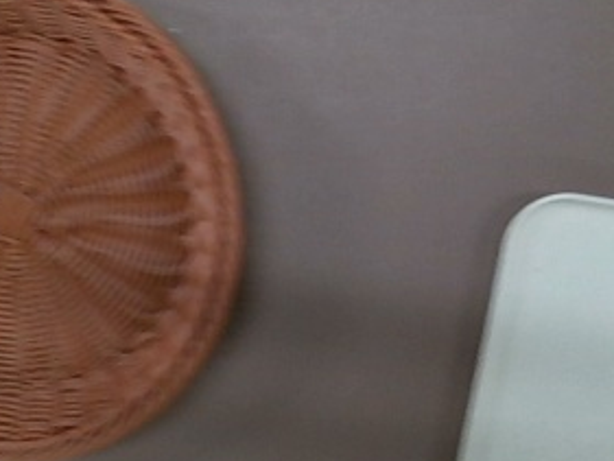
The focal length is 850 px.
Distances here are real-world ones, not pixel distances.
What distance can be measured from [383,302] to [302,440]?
104mm

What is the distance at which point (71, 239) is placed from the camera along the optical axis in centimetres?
51.7

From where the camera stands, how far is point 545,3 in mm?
500

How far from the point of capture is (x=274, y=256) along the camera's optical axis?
0.52m

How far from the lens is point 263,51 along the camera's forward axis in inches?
20.11

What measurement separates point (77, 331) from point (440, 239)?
0.760 feet

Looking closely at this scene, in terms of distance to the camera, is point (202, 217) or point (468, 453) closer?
point (202, 217)

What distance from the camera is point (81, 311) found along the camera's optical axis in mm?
522

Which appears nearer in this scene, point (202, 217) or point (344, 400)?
point (202, 217)

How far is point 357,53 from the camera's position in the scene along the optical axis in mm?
509

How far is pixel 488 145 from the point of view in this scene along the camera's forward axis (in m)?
0.51

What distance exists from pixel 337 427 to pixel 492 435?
97 mm

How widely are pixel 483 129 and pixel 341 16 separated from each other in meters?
0.11

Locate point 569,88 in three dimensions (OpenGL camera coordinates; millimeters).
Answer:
(150, 81, -504)

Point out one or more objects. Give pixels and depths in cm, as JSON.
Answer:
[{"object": "cream tray", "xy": [599, 394], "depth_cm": 52.2}]

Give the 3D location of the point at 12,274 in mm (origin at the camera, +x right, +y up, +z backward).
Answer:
(-186, -28, -522)

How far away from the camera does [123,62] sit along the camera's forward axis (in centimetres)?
49.2
